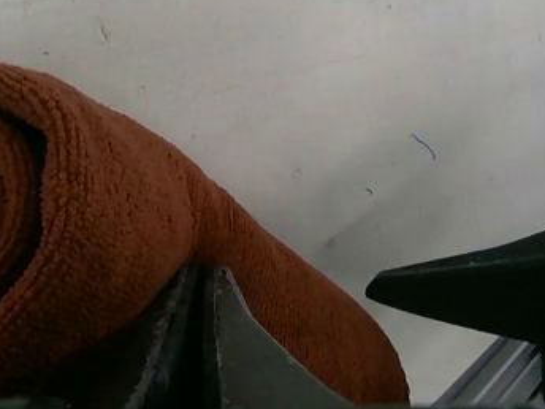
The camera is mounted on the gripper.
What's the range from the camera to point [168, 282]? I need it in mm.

That's 128 millimeters.

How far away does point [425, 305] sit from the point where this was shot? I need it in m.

The camera is 0.207 meters from point [425, 305].

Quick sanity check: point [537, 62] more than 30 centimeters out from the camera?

Yes.

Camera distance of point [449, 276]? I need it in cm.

The camera is 19.5 centimeters from point [449, 276].

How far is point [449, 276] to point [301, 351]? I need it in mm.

Straight line: 57 millimeters.

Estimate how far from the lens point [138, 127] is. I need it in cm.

About 14.0 centimeters from the camera.

